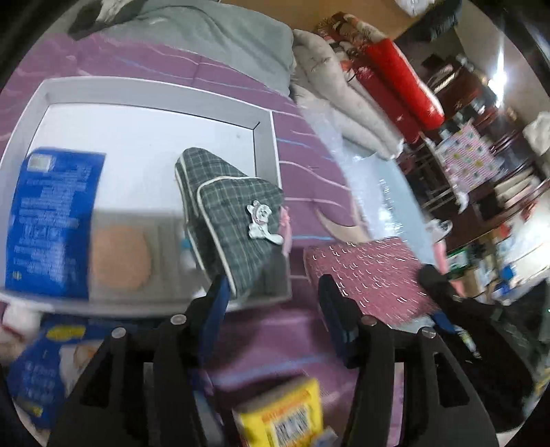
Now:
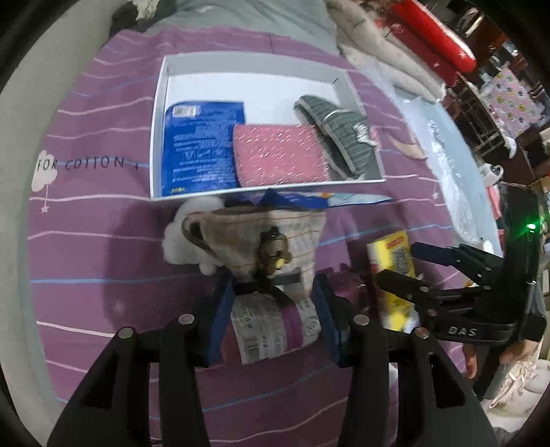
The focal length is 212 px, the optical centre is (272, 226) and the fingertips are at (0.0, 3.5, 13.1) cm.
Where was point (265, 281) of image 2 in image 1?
out of view
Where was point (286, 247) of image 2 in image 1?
out of view
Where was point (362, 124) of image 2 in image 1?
[264, 205]
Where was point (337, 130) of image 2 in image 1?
[215, 210]
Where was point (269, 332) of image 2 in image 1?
out of view
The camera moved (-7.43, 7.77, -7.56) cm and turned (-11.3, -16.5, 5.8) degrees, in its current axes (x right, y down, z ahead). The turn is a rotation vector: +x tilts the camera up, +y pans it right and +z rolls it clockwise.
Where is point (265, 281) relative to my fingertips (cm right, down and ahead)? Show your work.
In image 1: out of view, so can't triangulate
Depth by eye ≈ 12.3 cm
Right of the camera = (x − centre x) × depth / focal length = (265 − 272) × 12.3 / 212 = -0.4 cm
Down from the camera = (y − centre y) × depth / focal length = (281 − 226) × 12.3 / 212 = 3.2 cm
Offset = (right, down, depth) − fingertips = (-0.4, 3.2, 12.3) − (0.0, 3.5, 13.1) = (-0.4, -0.3, -0.8) cm
Is that point where the fingertips would close? yes
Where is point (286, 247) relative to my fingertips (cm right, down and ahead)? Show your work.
In image 1: out of view, so can't triangulate
Depth by eye ≈ 12.4 cm
Right of the camera = (x − centre x) × depth / focal length = (286 − 272) × 12.4 / 212 = 0.8 cm
Down from the camera = (y − centre y) × depth / focal length = (247 − 226) × 12.4 / 212 = 1.2 cm
Offset = (right, down, depth) − fingertips = (0.8, 1.2, 12.4) − (0.0, 3.5, 13.1) = (0.8, -2.3, -0.7) cm
Is that point where the fingertips would close? no
